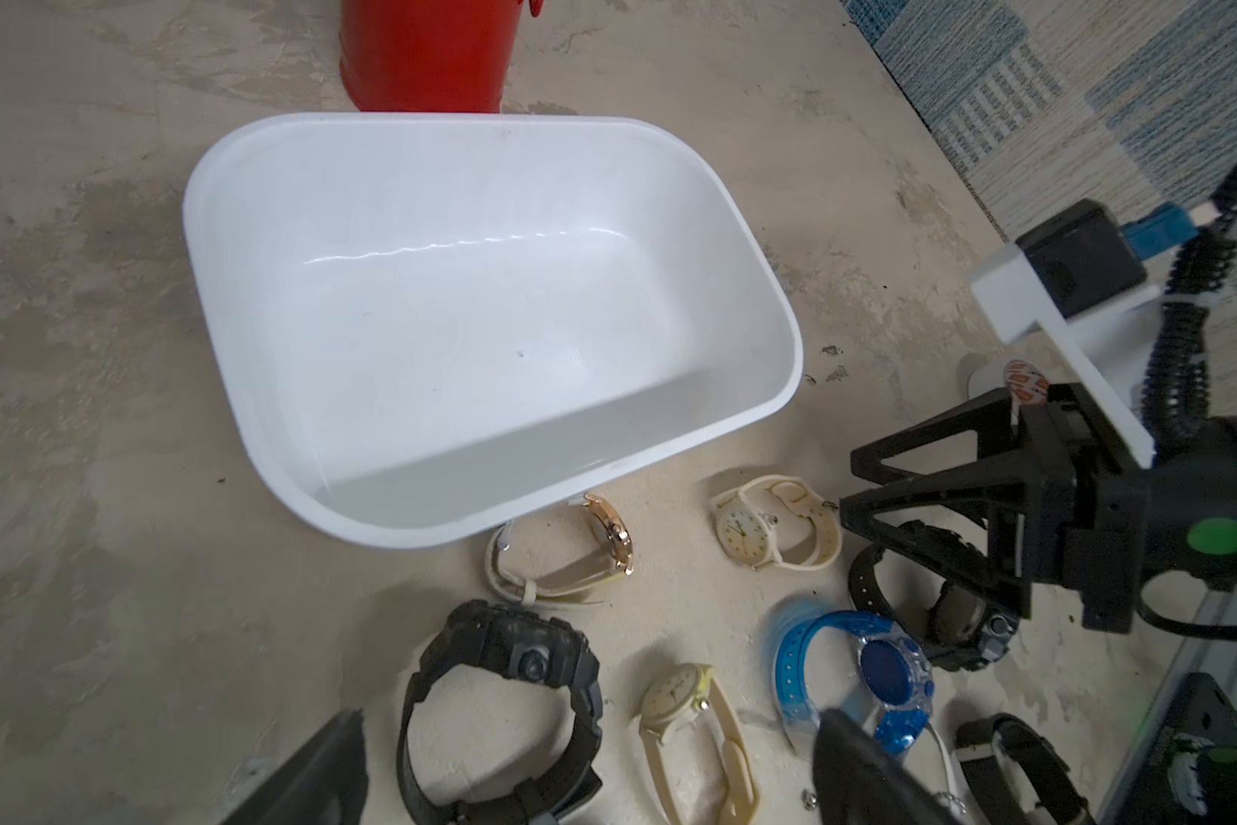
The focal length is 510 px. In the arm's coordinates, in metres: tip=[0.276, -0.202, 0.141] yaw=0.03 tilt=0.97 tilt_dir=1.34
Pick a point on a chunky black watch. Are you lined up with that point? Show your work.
Chunky black watch: pixel (505, 727)
Spot straight below the gripper: (479, 719)
Offset right in the picture ≈ 0.010 m
Offset up in the picture ≈ -0.002 m
Picture right, in the arm's axes = (cos(yaw), sin(yaw)) = (cos(0.03), sin(0.03)) = (1.000, 0.030)
Picture up, in the arm's axes = (-sin(yaw), cos(yaw)) = (-0.030, 1.000)
Move = offset right × picture right + offset up × picture up = 0.010 × (1.000, 0.030) + (-0.002) × (-0.030, 1.000) = (0.010, -0.002) m
Target = tip + move = (0.276, -0.202) + (0.010, -0.002) = (0.286, -0.204) m
Distance to move = √(0.010² + (-0.002)²) = 0.010 m
Lined up (within 0.02 m)? 0.010 < 0.02, so yes
